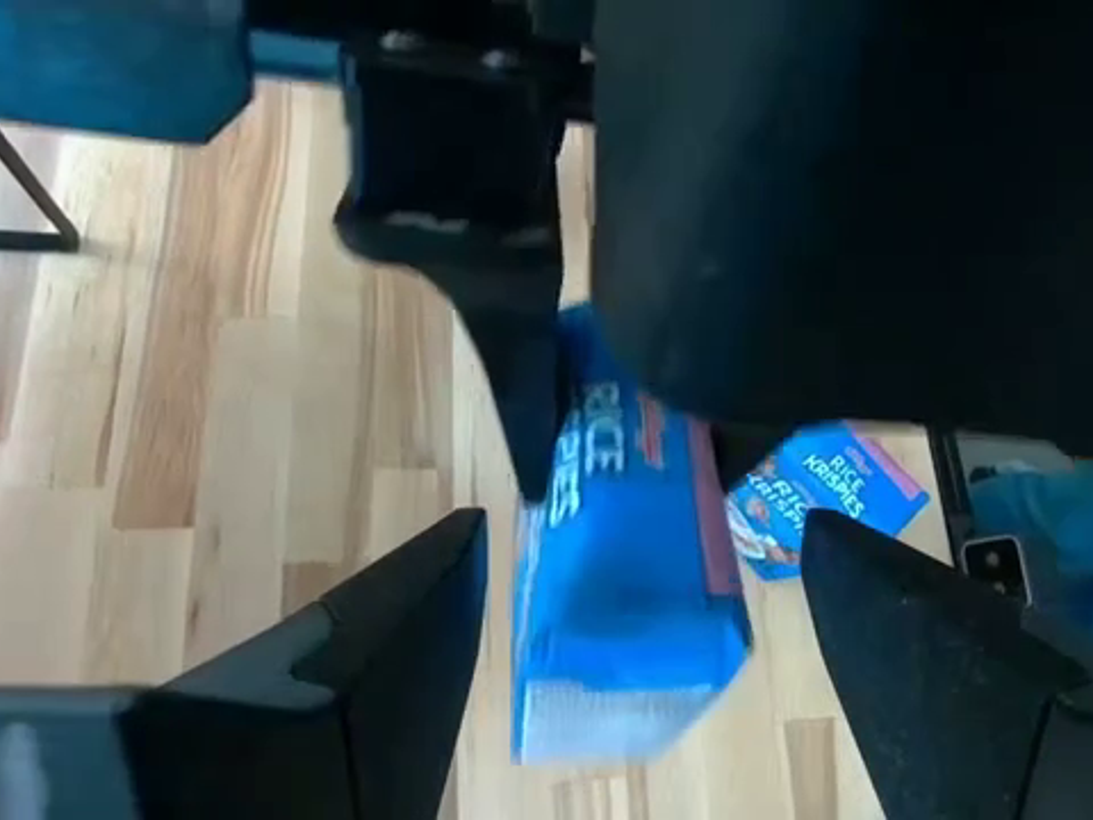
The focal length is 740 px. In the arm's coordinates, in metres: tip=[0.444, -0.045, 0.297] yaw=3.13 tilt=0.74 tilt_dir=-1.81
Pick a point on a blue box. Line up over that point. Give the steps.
Blue box: at (827, 470)
Spot straight below the gripper: (656, 544)
Offset right in the image ≈ 0.136 m
Offset up in the image ≈ 0.075 m
Image right, in the arm's axes = (cos(yaw), sin(yaw)) = (cos(3.13), sin(3.13)) = (-1.000, 0.012)
Image up, in the arm's axes = (-sin(yaw), cos(yaw)) = (-0.012, -1.000)
Move = offset right * image right + offset up * image up = 0.136 * (-1.000, 0.012) + 0.075 * (-0.012, -1.000) = (-0.137, -0.073) m
Target = tip + move = (0.444, -0.045) + (-0.137, -0.073) = (0.307, -0.118) m
Distance to move = sqrt((-0.137)^2 + (-0.073)^2) = 0.155 m
Lined up before moving (within 0.02 m)? 0.155 >= 0.02, so no
